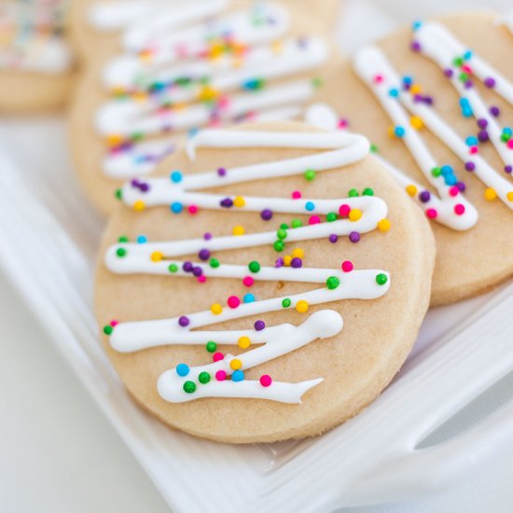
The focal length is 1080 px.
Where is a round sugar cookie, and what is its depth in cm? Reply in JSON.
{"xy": [263, 282], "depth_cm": 21.5}
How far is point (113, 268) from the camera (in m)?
0.228
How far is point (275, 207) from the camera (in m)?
0.219
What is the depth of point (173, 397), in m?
0.212
